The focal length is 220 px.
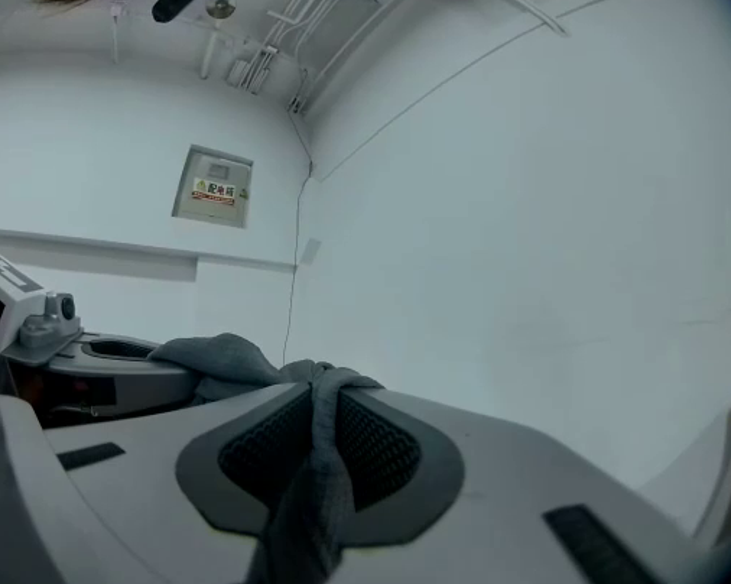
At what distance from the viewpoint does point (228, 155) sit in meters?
1.167

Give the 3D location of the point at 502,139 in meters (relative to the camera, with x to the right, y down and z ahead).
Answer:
(0.527, -0.544, 0.649)

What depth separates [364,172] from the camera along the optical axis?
117.5 cm

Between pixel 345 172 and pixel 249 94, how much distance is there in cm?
124.2

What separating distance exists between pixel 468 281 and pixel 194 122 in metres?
1.947

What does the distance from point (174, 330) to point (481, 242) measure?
1.626 metres

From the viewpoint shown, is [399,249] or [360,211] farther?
[360,211]

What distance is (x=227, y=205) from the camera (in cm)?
116.9

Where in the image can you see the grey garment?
(311, 479)

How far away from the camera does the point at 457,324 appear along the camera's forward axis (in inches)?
31.20

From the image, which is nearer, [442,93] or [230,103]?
[442,93]

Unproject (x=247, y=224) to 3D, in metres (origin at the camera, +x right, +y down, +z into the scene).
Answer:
(-0.755, -0.431, 1.232)

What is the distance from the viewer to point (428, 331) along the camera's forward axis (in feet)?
2.879

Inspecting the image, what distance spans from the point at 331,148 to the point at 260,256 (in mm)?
977

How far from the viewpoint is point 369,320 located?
111.1 cm

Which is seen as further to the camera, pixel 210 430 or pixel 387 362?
pixel 387 362

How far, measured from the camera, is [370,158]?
1.146m

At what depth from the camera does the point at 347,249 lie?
125.3cm
